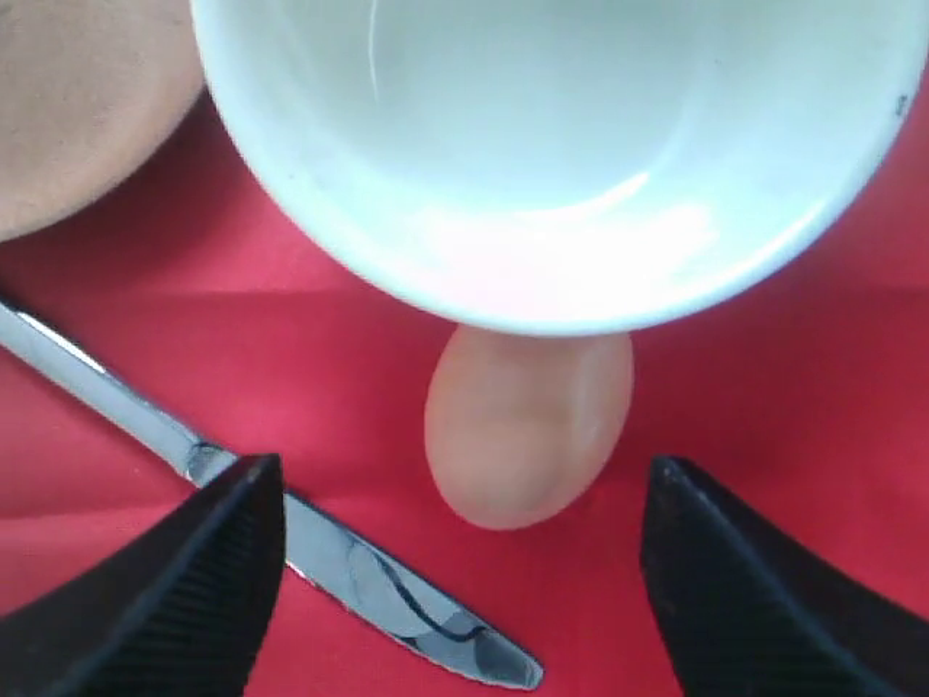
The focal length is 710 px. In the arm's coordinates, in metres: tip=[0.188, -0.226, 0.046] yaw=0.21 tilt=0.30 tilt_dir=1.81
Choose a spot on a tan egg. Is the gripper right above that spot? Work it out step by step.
Tan egg: at (527, 413)
Spot straight below the gripper: (471, 463)
Error right in the image ≈ 0.012 m
Error up in the image ≈ 0.011 m
Image right, in the arm's axes = (cos(yaw), sin(yaw)) = (cos(0.21), sin(0.21)) = (0.978, 0.208)
Image up, in the arm's axes = (-sin(yaw), cos(yaw)) = (-0.208, 0.978)
Move = error right * image right + error up * image up = 0.012 * (0.978, 0.208) + 0.011 * (-0.208, 0.978) = (0.009, 0.013) m
Goal = tip + move = (0.188, -0.226) + (0.009, 0.013) = (0.197, -0.213) m
Length of the move = sqrt(0.009^2 + 0.013^2) = 0.016 m
Lined up (within 0.02 m)? 0.016 < 0.02, so yes
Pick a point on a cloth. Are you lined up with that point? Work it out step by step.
Cloth: at (791, 388)
Spot straight below the gripper: (471, 463)
Error right in the image ≈ 0.077 m
Error up in the image ≈ 0.011 m
Image right, in the arm's axes = (cos(yaw), sin(yaw)) = (cos(0.21), sin(0.21)) = (0.978, 0.208)
Image up, in the arm's axes = (-sin(yaw), cos(yaw)) = (-0.208, 0.978)
Move = error right * image right + error up * image up = 0.077 * (0.978, 0.208) + 0.011 * (-0.208, 0.978) = (0.073, 0.027) m
Goal = tip + move = (0.188, -0.226) + (0.073, 0.027) = (0.261, -0.199) m
Length of the move = sqrt(0.073^2 + 0.027^2) = 0.078 m
Lined up (within 0.02 m)? 0.078 >= 0.02, so no
